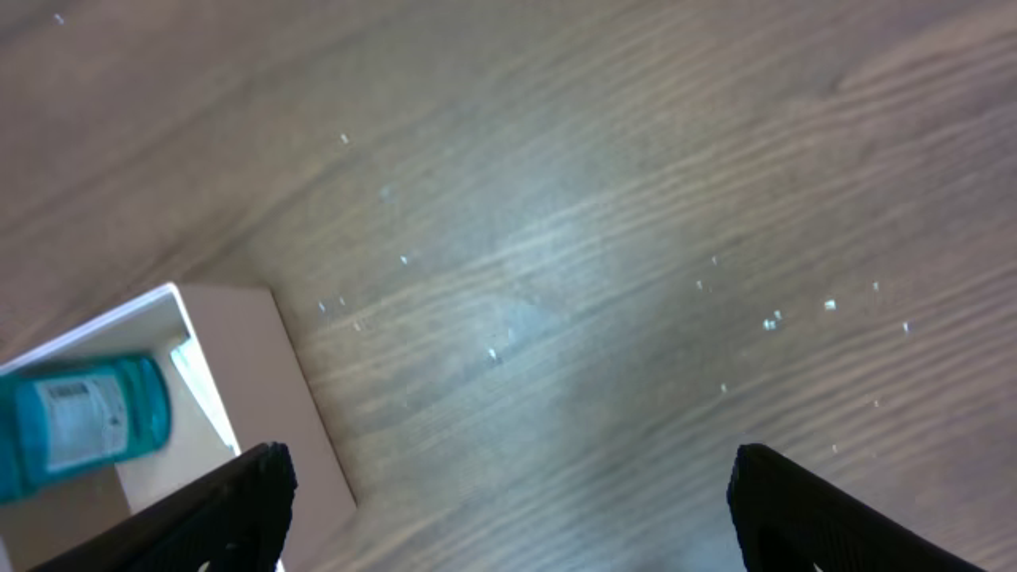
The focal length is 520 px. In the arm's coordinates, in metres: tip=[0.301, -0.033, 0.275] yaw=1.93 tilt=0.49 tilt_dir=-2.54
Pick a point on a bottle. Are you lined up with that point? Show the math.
Bottle: at (86, 410)
Where the gripper would land: (553, 349)
Error right in the picture ≈ -0.315 m
Error up in the picture ≈ -0.043 m
Picture right, in the arm's axes = (cos(yaw), sin(yaw)) = (cos(1.93), sin(1.93)) = (-0.352, 0.936)
Picture up, in the arm's axes = (-sin(yaw), cos(yaw)) = (-0.936, -0.352)
Move = error right × picture right + error up × picture up = -0.315 × (-0.352, 0.936) + (-0.043) × (-0.936, -0.352) = (0.151, -0.280) m
New position = tip + move = (0.301, -0.033) + (0.151, -0.280) = (0.452, -0.313) m
Length of the move = √(0.151² + (-0.280)²) = 0.318 m
Lined up (within 0.02 m)? 0.318 ≥ 0.02, so no
